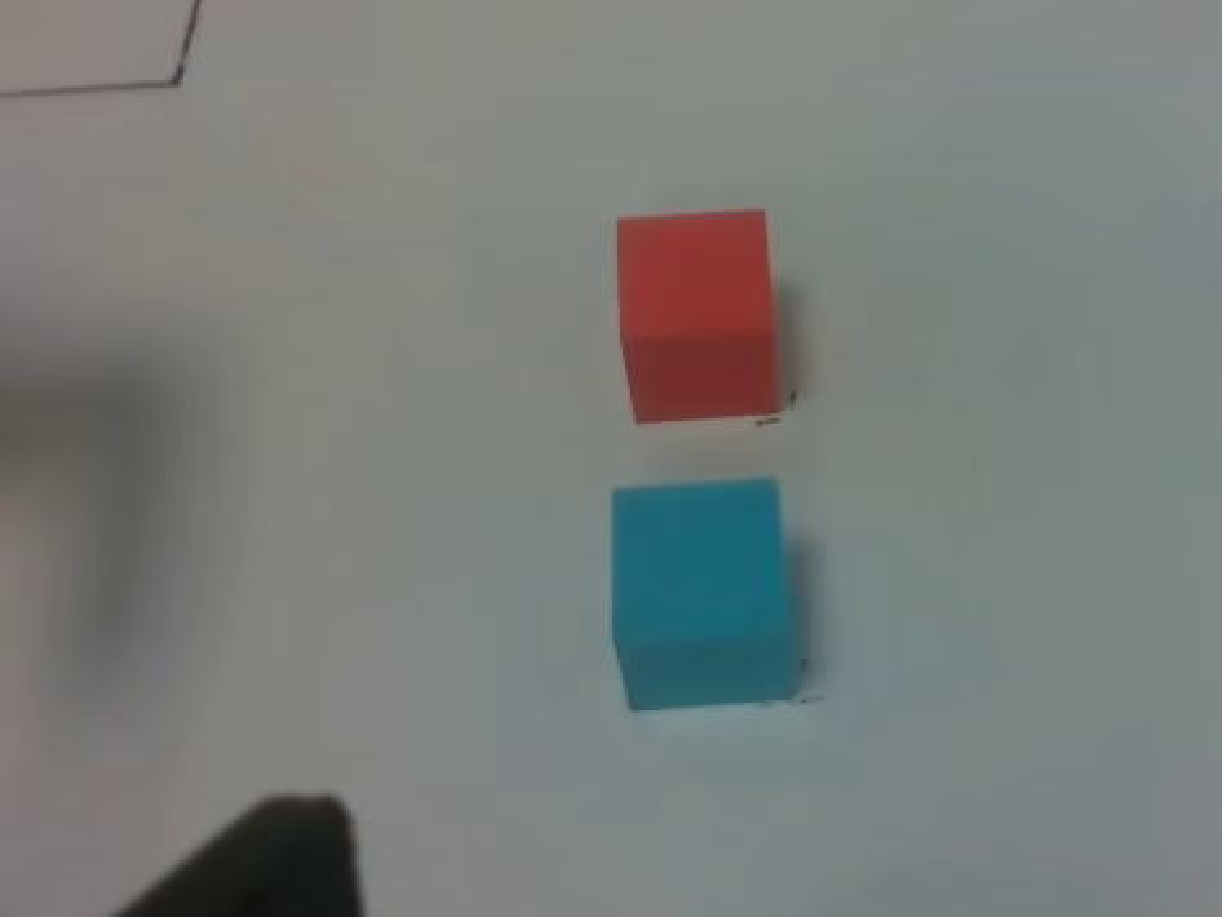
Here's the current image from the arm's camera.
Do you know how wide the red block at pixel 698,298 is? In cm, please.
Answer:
3.9 cm.
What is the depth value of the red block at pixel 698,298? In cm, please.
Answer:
40.4 cm.
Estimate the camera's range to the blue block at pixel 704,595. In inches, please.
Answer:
14.1 in.
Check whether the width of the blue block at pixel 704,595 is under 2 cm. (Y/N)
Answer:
N.
